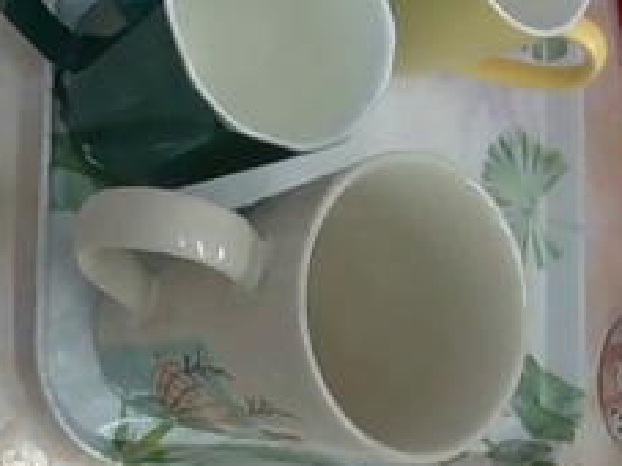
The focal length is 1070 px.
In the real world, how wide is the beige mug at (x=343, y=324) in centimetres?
About 7.7 cm.
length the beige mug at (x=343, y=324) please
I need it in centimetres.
About 15.4 cm.
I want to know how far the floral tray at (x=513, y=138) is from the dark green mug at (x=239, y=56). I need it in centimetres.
About 25.5 cm.
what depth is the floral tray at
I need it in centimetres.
About 54.9 cm.
